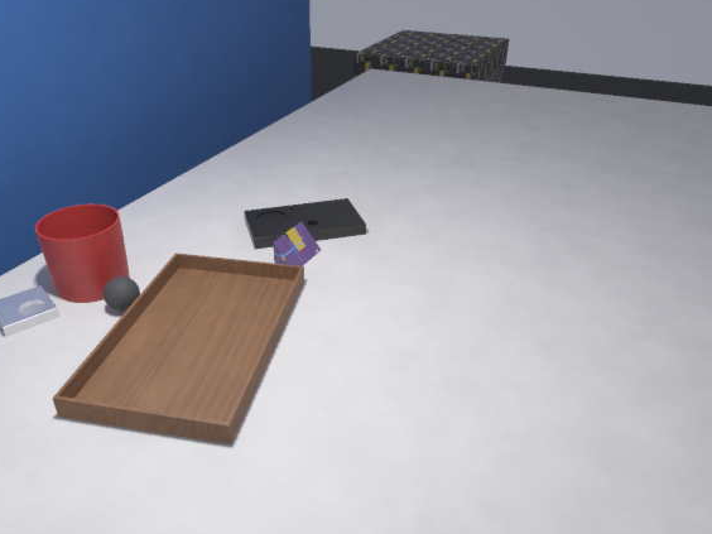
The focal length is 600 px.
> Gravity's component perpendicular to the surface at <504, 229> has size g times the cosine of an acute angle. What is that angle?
0 degrees
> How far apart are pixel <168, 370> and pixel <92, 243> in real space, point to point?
19.5 cm
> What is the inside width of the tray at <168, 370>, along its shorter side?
17.1 cm
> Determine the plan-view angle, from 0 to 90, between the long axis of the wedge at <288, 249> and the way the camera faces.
27 degrees
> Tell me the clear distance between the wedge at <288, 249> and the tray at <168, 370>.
2.1 cm
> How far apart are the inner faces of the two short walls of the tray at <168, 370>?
27.8 cm
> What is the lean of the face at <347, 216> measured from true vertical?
90 degrees
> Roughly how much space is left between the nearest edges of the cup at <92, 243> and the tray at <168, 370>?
4.7 cm
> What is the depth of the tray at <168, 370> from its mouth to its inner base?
2.1 cm
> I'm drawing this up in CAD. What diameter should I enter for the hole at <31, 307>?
3.1 cm
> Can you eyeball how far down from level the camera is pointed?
31 degrees
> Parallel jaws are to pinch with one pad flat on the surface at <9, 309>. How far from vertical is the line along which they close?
0 degrees
